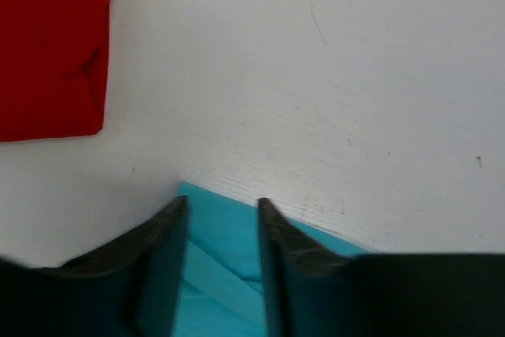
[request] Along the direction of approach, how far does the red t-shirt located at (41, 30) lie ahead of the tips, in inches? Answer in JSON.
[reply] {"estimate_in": 4.6}
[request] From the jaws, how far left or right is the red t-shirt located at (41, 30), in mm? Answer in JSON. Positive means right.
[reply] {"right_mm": -118}
